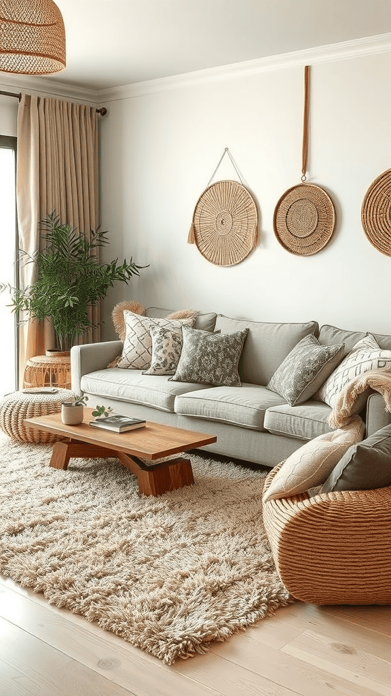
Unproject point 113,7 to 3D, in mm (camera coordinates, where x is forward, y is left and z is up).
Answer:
(3979, 472, 1966)

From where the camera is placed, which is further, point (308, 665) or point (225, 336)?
point (225, 336)

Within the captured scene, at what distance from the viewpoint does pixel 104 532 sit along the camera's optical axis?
3.17 meters

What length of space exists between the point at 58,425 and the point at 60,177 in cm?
284

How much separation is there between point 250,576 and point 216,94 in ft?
12.9

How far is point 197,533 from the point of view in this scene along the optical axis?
3.15m

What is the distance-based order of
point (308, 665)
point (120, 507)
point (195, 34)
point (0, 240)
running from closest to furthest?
1. point (308, 665)
2. point (120, 507)
3. point (195, 34)
4. point (0, 240)

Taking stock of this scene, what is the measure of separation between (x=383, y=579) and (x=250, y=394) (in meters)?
1.95

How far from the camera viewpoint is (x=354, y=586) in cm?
246

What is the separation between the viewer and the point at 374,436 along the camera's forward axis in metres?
2.74

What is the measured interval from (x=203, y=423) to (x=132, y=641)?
215 cm

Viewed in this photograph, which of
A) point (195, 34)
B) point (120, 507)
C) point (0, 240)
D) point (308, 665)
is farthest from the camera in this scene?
point (0, 240)

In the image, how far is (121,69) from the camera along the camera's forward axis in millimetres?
5441

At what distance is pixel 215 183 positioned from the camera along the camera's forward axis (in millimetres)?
5453

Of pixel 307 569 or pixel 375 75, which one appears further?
pixel 375 75

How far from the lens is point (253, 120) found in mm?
5172

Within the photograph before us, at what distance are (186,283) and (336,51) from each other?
83.6 inches

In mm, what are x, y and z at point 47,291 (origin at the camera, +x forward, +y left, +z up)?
(5551, 1195, 451)

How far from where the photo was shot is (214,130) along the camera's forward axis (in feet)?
17.9

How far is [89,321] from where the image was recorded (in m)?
6.32

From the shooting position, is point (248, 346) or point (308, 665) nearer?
point (308, 665)

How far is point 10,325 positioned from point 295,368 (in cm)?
287

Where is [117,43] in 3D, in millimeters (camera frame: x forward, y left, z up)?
(4711, 536, 2078)
